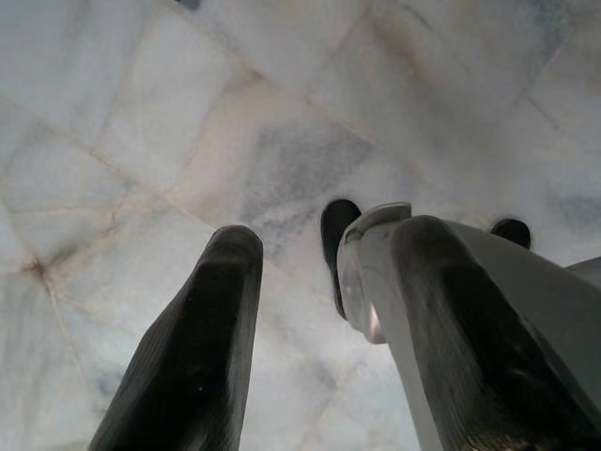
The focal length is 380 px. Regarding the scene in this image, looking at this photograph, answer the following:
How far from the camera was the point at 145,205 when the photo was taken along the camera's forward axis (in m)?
0.632

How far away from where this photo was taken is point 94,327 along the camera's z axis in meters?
0.653

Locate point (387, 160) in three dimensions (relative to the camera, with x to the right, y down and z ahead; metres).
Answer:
(0.133, -0.102, 0.610)

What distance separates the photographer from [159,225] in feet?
2.072

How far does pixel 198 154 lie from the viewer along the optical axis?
2.031 ft

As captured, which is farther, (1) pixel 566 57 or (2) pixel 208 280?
(1) pixel 566 57

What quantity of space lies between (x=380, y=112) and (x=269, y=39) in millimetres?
211

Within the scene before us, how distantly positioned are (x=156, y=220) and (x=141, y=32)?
30.7 cm

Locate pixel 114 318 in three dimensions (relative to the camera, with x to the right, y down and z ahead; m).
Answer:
(-0.324, 0.162, 0.650)

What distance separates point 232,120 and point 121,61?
8.10 inches

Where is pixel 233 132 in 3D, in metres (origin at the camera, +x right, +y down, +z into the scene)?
(-0.113, -0.146, 0.615)

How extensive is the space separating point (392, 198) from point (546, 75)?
314 millimetres

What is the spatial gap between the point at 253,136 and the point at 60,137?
0.324m

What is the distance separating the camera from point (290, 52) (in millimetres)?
610

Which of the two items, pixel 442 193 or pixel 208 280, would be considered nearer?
pixel 208 280

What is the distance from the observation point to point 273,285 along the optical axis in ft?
2.066

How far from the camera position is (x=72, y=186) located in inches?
25.11

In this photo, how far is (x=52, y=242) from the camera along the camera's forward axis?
2.115 ft

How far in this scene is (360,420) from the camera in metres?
0.649

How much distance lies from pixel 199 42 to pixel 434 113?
0.392m

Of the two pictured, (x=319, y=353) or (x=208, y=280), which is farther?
(x=319, y=353)
